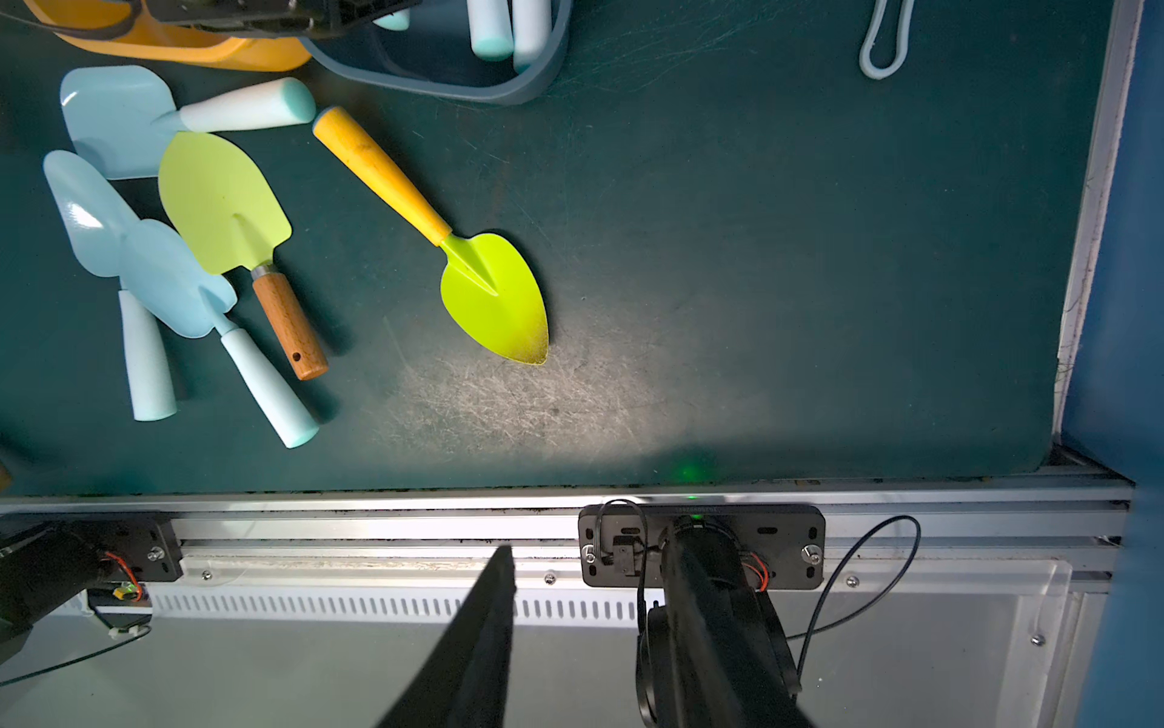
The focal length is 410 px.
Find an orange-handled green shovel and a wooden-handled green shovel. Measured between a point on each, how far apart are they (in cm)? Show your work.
Orange-handled green shovel: pixel (491, 295), depth ≈ 31.3 cm
Wooden-handled green shovel: pixel (228, 208), depth ≈ 31.4 cm
Offset in the image plane ≈ 21.3 cm
Depth offset = 31.4 − 31.3 = 0.1 cm
Straight-line distance = √(offset in the image plane² + depth offset²) = √(21.3² + 0.1²) = 21.3 cm
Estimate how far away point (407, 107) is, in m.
0.290
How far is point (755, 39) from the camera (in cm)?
26.2
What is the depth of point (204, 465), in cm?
38.1
